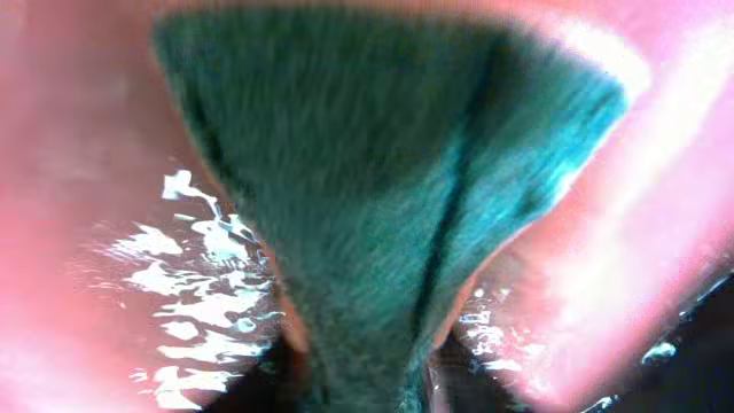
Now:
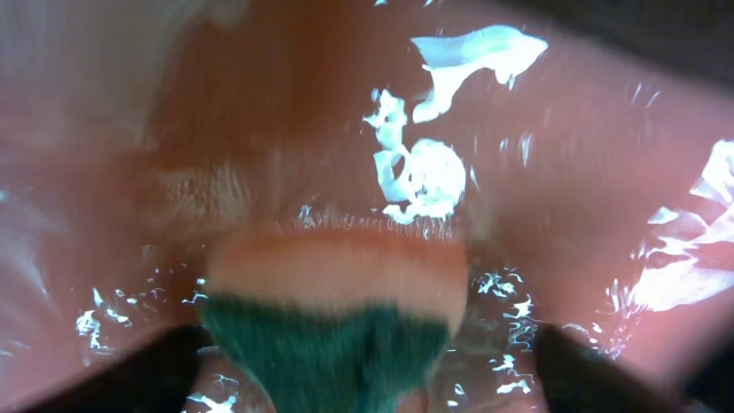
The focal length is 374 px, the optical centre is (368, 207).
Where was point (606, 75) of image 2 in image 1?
out of view
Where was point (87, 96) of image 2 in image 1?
out of view
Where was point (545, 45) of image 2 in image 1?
out of view
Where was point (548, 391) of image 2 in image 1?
on the gripper
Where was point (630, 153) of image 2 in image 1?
out of view
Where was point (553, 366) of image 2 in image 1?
on the gripper
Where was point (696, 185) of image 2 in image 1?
out of view
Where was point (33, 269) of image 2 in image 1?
out of view
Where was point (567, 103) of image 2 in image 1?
out of view
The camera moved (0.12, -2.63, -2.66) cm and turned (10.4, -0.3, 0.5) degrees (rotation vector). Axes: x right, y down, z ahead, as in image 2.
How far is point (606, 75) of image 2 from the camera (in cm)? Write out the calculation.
Same point in image 1: out of view, so can't triangulate
Estimated depth ≈ 6.8 cm
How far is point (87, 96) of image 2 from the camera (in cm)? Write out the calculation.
Same point in image 1: out of view, so can't triangulate
Estimated depth ≈ 6.8 cm
